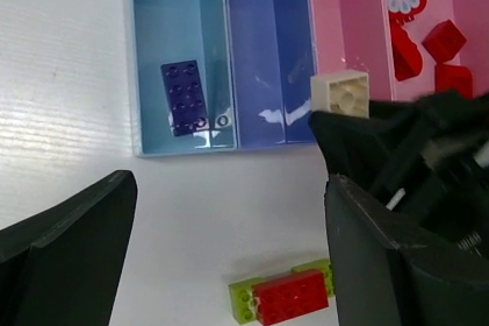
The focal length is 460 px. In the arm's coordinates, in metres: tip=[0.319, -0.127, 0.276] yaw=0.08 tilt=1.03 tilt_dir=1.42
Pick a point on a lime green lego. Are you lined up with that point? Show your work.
Lime green lego: pixel (241, 290)
Where the gripper would land if lowered vertically: (132, 181)
Gap right in the picture ~ 0.095 m
Gap up in the picture ~ -0.095 m
Picture right, in the arm's axes = (cos(yaw), sin(yaw)) = (cos(0.08), sin(0.08)) = (0.997, 0.080)
Picture up, in the arm's axes = (-sin(yaw), cos(yaw)) = (-0.080, 0.997)
Move = gap right * picture right + gap up * picture up = 0.095 * (0.997, 0.080) + (-0.095) * (-0.080, 0.997) = (0.102, -0.087) m
Target = tip + move = (0.319, -0.127) + (0.102, -0.087) = (0.421, -0.214) m
Distance to move = sqrt(0.102**2 + (-0.087)**2) = 0.134 m
Lined up (within 0.02 m)? 0.134 >= 0.02, so no
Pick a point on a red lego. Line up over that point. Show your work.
Red lego: pixel (293, 296)
Where the gripper would land if lowered vertically: (132, 181)
Gap right in the picture ~ 0.136 m
Gap up in the picture ~ -0.098 m
Picture right, in the arm's axes = (cos(yaw), sin(yaw)) = (cos(0.08), sin(0.08)) = (0.997, 0.080)
Picture up, in the arm's axes = (-sin(yaw), cos(yaw)) = (-0.080, 0.997)
Move = gap right * picture right + gap up * picture up = 0.136 * (0.997, 0.080) + (-0.098) * (-0.080, 0.997) = (0.143, -0.087) m
Target = tip + move = (0.319, -0.127) + (0.143, -0.087) = (0.462, -0.214) m
Distance to move = sqrt(0.143**2 + (-0.087)**2) = 0.167 m
Lined up before the move (within 0.02 m)? 0.167 >= 0.02, so no
